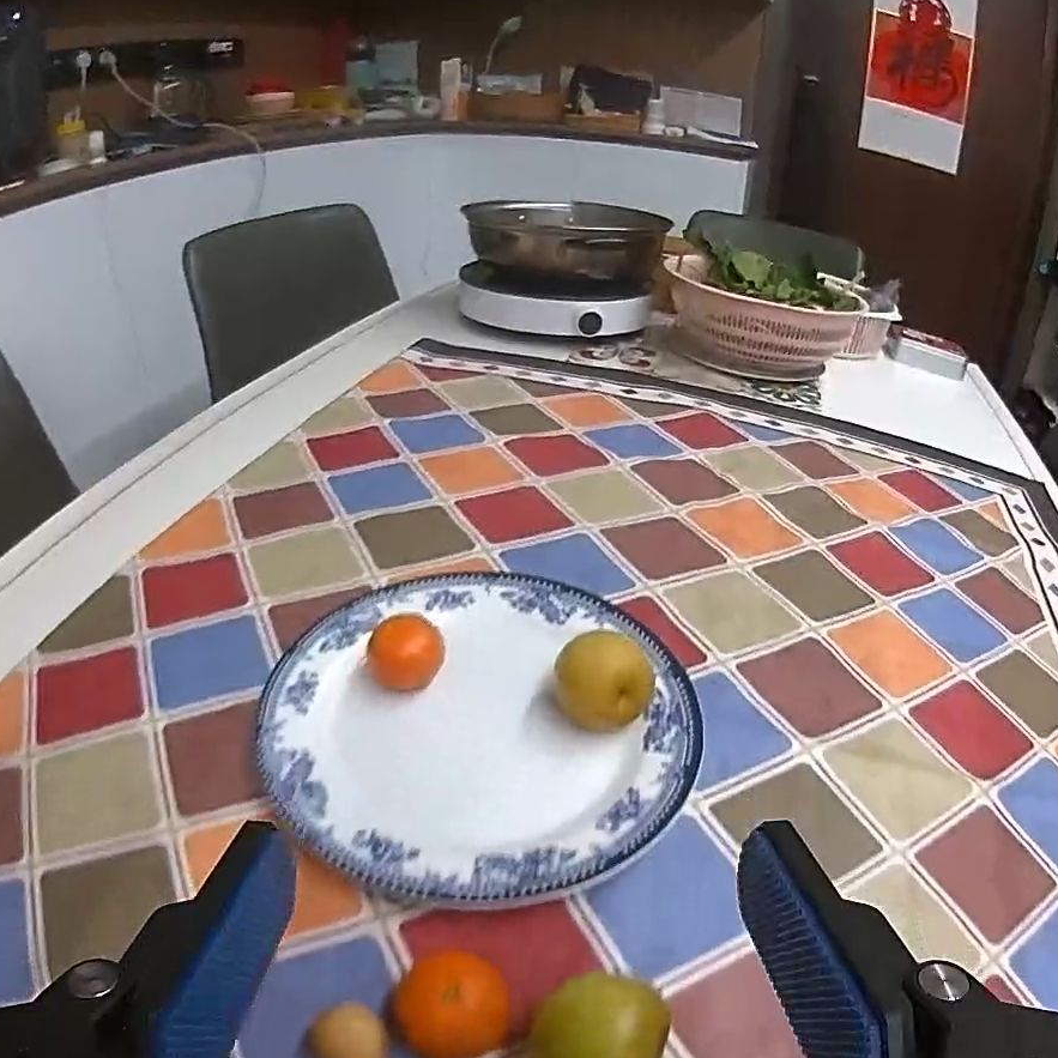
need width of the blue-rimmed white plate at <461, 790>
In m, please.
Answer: It's about 0.216 metres across.
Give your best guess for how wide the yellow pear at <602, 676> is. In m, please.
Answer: That'd be about 0.048 metres.
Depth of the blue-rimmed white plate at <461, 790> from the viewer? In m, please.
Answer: It's roughly 0.335 metres from the lens.
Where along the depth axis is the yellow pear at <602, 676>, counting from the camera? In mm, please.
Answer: That's 345 millimetres.
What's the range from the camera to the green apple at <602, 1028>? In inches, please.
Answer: 8.3 inches or so.
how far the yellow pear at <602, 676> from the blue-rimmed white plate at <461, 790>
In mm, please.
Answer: Around 84 millimetres, point to point.
